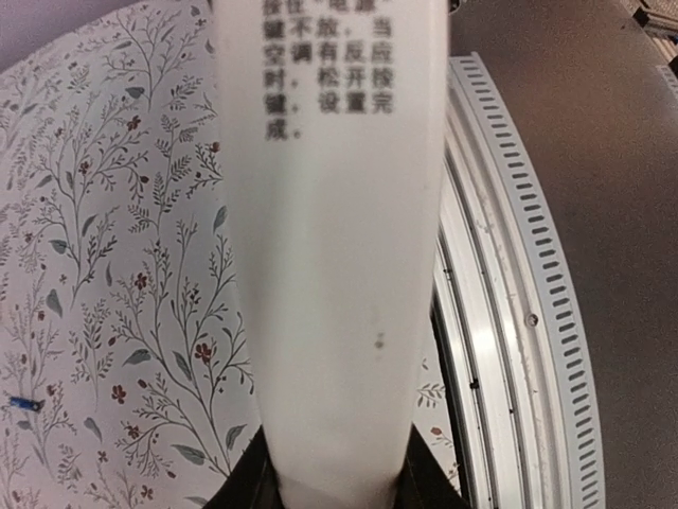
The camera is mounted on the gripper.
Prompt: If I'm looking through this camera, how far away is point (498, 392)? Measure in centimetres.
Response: 25.3 centimetres

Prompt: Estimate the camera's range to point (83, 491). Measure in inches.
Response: 9.3 inches

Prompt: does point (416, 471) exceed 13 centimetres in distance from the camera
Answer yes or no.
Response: no

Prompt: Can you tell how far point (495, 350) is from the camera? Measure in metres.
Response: 0.263 metres

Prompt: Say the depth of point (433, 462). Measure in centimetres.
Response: 6.8 centimetres

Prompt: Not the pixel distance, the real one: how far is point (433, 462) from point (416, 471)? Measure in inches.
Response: 0.2 inches

